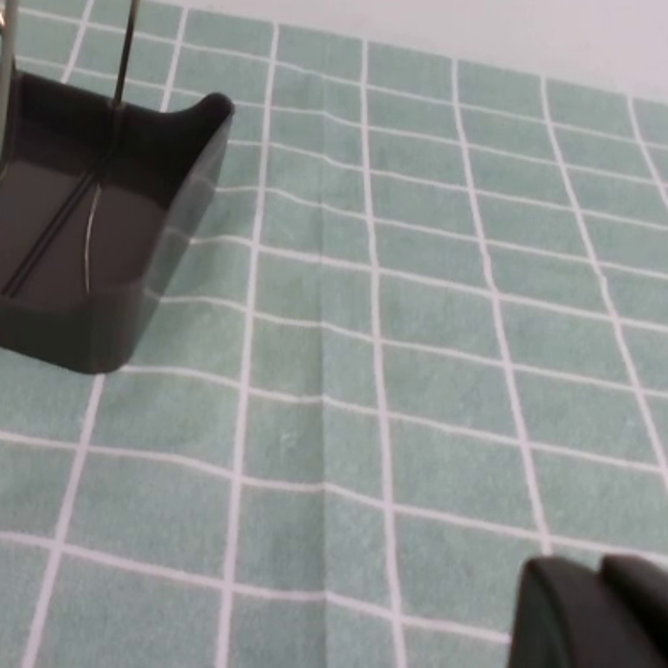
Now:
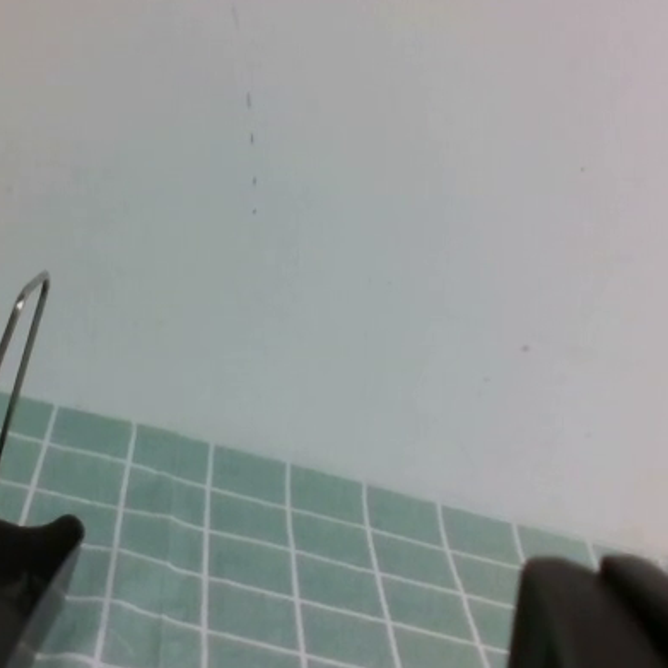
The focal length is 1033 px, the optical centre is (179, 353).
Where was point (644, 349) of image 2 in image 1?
out of view
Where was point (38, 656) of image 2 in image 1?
[192, 241]
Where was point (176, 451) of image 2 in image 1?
[325, 51]
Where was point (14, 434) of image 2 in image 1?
[142, 35]
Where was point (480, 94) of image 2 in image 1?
out of view
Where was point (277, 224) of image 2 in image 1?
out of view
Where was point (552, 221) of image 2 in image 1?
out of view
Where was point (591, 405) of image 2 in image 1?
out of view
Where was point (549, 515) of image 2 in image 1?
out of view
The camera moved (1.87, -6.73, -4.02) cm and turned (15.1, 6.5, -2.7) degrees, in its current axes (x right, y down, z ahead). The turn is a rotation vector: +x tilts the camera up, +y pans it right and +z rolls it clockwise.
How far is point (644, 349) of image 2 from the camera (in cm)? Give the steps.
In image 1: out of view, so can't triangulate
Estimated depth ≈ 58.9 cm
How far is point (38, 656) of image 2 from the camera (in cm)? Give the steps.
In image 1: (192, 241)
Lens distortion: small
Corrected for the turn = (192, 241) rotated by (-15.1, -6.5, 2.7) degrees = (72, 513)
Parallax in y = 513 − 656 = -143 px
Pixels from centre = 513 − 353 = 160 px
Depth = (focal length × move down − pixels from centre × move ahead) ÷ parallax = (1033 × (-6.73) − 160 × (-4.02)) ÷ (-143) = (-6952.09 − (-643.2)) ÷ (-143) = -6308.89 ÷ (-143) = 44.1 cm
